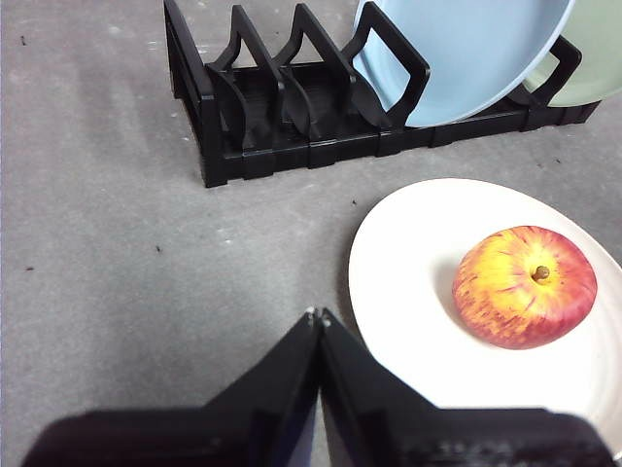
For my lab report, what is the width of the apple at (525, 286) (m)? 0.077m.
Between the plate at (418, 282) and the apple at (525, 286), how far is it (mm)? 75mm.
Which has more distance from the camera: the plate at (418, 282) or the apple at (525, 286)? The plate.
